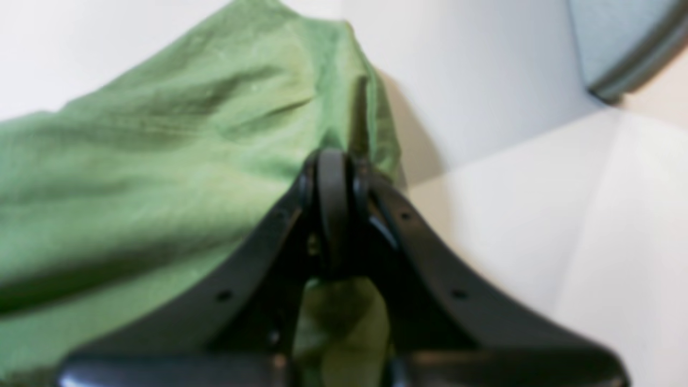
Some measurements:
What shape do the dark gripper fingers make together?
Roughly a triangle, narrowing upward

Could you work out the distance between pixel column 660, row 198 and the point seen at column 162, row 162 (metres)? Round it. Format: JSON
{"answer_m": 0.26}

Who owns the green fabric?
I can't tell from the photo who owns it.

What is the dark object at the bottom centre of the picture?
It looks like the black fingers of the gripper.

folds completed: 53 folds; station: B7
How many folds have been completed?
53 folds

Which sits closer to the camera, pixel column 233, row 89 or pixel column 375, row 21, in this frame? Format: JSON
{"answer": "pixel column 233, row 89"}

